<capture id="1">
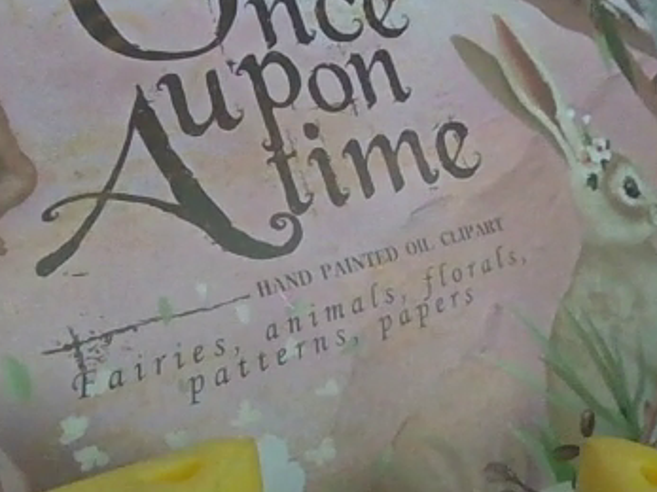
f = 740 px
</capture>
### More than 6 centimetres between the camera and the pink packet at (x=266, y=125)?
Yes

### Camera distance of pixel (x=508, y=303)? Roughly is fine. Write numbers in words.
Twelve centimetres

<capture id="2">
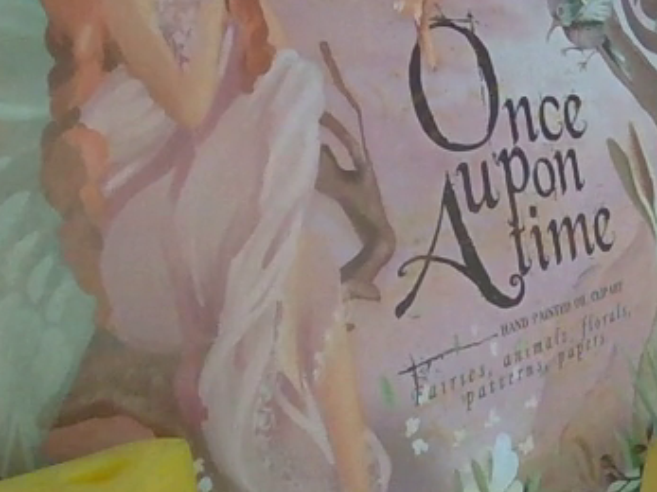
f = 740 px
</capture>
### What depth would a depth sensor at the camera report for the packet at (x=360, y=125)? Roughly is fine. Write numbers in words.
Thirteen centimetres

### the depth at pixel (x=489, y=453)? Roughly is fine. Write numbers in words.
Fourteen centimetres

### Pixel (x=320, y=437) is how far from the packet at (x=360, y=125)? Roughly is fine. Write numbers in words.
Five centimetres

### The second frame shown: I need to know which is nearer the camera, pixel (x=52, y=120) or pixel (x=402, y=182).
Pixel (x=52, y=120)

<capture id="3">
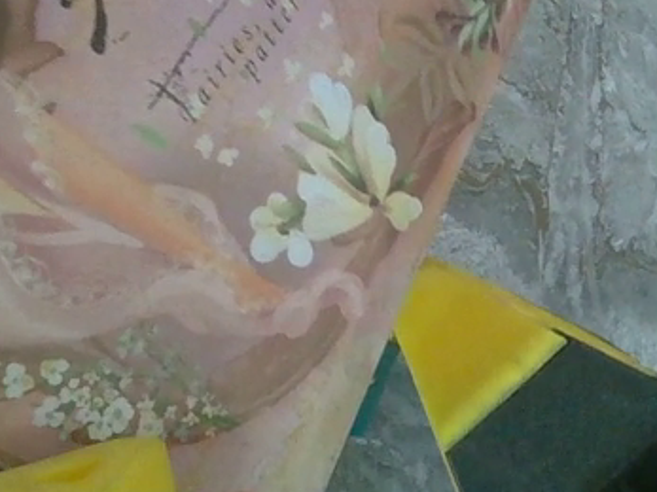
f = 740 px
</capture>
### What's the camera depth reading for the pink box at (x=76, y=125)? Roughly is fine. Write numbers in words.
Nine centimetres

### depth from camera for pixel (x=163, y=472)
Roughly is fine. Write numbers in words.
Ten centimetres

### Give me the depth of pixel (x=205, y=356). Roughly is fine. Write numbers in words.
Ten centimetres

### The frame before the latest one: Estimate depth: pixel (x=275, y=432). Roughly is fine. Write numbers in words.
Twelve centimetres

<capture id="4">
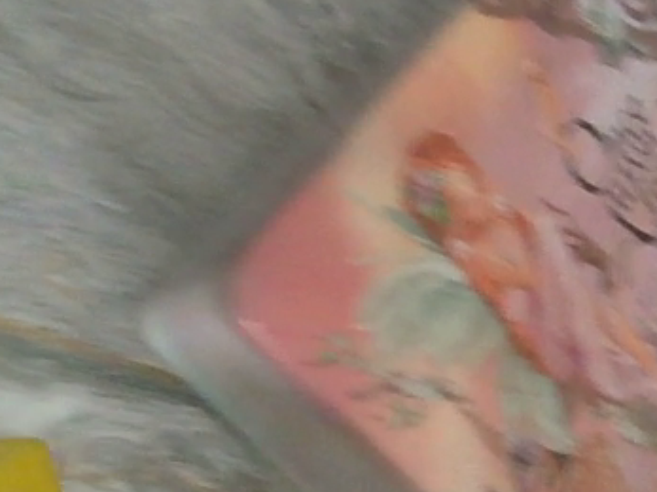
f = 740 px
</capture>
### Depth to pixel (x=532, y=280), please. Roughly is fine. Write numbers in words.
Twenty-three centimetres

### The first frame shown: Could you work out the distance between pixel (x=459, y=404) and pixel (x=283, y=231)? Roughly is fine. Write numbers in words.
Four centimetres

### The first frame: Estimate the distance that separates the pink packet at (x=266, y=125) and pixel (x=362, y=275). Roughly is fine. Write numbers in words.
Three centimetres

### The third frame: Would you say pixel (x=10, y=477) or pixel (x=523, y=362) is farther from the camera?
Pixel (x=523, y=362)

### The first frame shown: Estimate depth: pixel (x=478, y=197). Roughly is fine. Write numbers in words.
Twelve centimetres

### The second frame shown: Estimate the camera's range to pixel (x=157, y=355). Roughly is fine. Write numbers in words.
Eleven centimetres

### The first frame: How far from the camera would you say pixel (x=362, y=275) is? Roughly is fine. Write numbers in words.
Eleven centimetres

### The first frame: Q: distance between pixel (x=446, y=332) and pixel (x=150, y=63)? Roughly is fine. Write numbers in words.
Six centimetres

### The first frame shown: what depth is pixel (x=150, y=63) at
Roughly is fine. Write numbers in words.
Eleven centimetres

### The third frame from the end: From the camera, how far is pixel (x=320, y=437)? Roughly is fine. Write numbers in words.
Twelve centimetres

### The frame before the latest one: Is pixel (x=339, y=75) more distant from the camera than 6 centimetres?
Yes

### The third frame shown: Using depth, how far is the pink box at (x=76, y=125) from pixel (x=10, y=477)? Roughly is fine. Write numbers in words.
Four centimetres

